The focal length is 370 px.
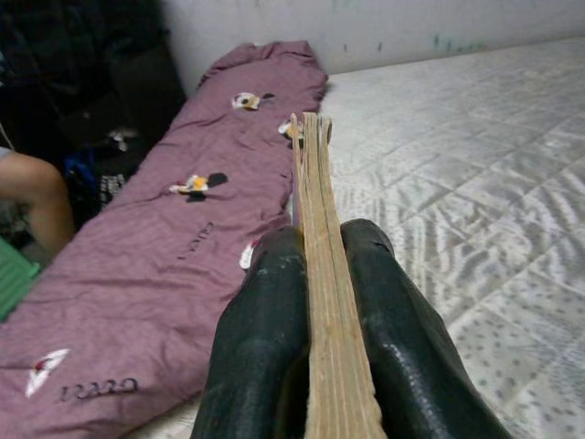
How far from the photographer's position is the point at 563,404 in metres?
0.372

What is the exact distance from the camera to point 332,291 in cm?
6.9

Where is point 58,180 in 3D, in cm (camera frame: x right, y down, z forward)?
(-72.7, -12.1, 116.0)

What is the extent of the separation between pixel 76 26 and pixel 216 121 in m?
0.463

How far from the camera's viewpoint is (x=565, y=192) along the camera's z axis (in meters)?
0.615

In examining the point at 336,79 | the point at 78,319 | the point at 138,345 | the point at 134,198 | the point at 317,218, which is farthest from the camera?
the point at 336,79

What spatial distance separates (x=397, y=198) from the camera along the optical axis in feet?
2.296

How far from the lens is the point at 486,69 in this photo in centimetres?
110.2

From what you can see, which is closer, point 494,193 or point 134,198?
point 494,193

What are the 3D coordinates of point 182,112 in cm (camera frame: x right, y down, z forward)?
(-36.5, -35.4, 123.0)

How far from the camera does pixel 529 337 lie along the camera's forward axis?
43.3cm

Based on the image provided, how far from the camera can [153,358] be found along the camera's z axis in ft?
1.428

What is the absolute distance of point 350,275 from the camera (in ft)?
0.239

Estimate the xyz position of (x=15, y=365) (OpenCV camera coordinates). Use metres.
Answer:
(-0.404, 0.213, 0.546)

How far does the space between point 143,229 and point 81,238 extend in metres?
0.152

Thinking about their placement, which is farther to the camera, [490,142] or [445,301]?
[490,142]

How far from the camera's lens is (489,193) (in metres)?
0.653

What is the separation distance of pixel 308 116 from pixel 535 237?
1.770 ft

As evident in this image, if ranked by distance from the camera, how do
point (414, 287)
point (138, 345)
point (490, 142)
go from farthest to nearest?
1. point (490, 142)
2. point (138, 345)
3. point (414, 287)

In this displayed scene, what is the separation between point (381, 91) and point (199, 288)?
0.846m

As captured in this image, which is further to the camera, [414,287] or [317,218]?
[317,218]

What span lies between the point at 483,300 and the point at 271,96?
91.7 centimetres

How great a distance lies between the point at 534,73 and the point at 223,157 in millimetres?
869
